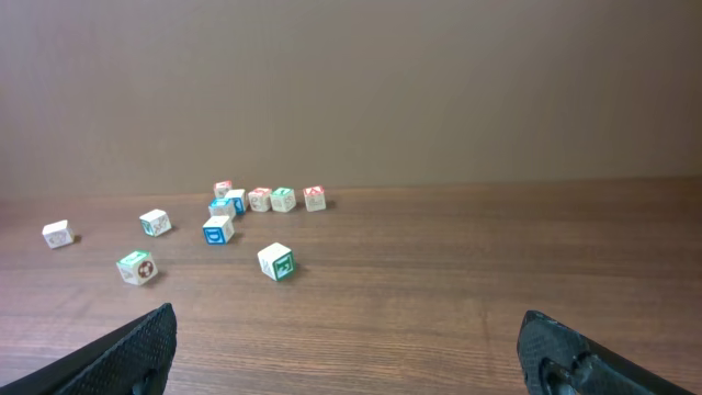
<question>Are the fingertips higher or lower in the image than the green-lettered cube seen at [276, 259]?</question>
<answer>lower</answer>
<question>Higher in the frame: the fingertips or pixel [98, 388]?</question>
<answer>the fingertips</answer>
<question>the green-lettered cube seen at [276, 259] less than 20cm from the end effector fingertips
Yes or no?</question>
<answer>no</answer>
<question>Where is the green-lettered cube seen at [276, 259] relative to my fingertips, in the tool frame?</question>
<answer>8.4cm left, 16.6cm down, 27.2cm forward</answer>
